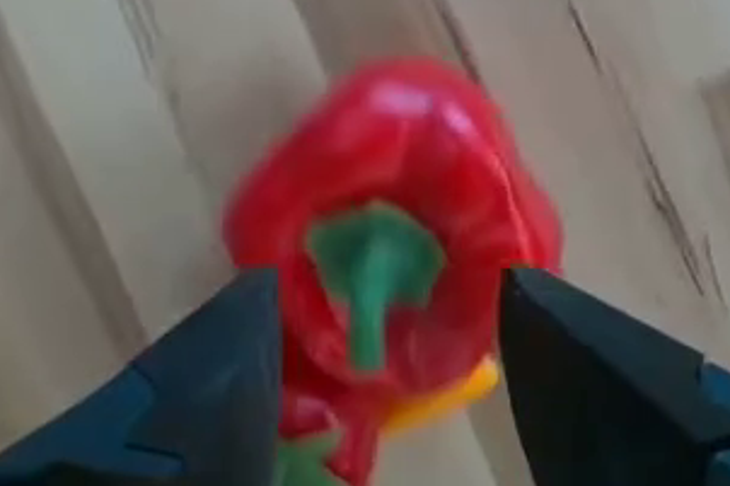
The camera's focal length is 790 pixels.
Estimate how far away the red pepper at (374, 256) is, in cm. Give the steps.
True size ≈ 6.7 cm
Edges: (293, 338), (503, 128)
Size in pixels = √((503 - 293)² + (338 - 128)²) = 297 px
Depth = focal length · true size / size in pixels = 790 · 6.7 / 297 = 17.8 cm
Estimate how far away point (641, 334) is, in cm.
8.3
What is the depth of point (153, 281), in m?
0.254
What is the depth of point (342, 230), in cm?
16.9
